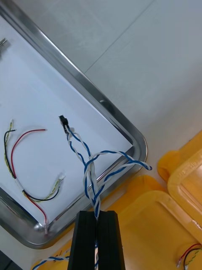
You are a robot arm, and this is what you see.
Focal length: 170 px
Question: Let me know the depth of the metal tray at (110,105).
(1) 33.5 cm
(2) 21.9 cm
Answer: 2

Question: Camera-to-pixel (59,148) range?
(1) 16.0 cm
(2) 26.3 cm
Answer: 2

Question: How far does the metal tray at (110,105) sit from pixel (59,148)?
(1) 10.7 cm
(2) 42.0 cm
(3) 21.2 cm
(4) 83.1 cm
Answer: 1

